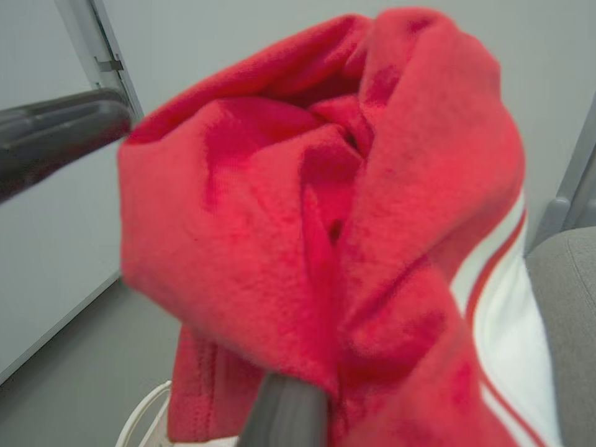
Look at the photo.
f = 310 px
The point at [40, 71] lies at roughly 22.3 in from the camera.
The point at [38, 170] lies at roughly 3.9 in from the camera.
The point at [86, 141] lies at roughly 4.1 in from the camera.
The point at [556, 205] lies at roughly 20.9 in from the camera.
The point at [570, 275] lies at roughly 11.1 in from the camera.
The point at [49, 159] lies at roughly 3.9 in from the camera.
